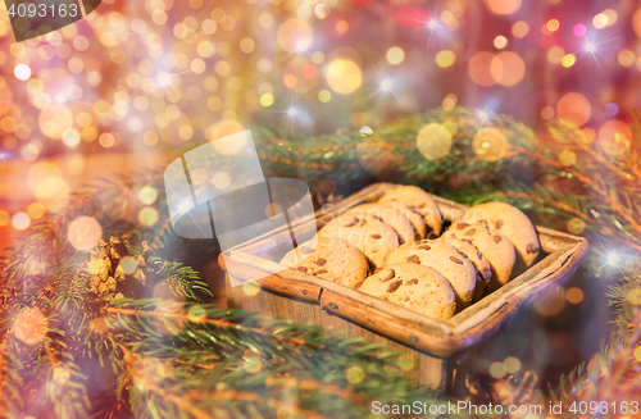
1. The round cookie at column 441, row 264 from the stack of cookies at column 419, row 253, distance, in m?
0.018 m
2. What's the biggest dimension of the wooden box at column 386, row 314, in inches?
8.2 in
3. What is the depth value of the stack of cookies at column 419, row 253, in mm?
363 mm
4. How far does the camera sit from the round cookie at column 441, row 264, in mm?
351 mm
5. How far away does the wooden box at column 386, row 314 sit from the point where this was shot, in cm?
31.0 cm
